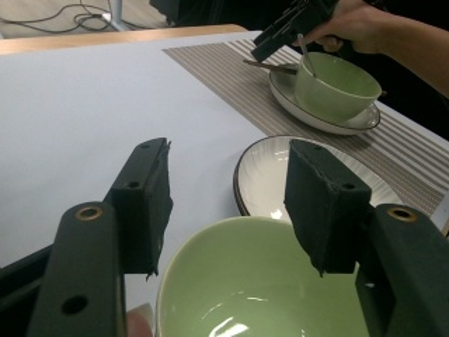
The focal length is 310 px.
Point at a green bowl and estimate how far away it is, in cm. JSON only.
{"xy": [336, 94], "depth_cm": 39.4}
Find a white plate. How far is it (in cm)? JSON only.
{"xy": [261, 167], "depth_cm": 32.0}
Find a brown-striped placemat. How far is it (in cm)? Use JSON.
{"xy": [410, 160], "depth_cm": 45.1}
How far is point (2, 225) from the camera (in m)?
0.229
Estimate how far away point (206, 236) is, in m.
0.167
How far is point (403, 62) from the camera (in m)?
0.403
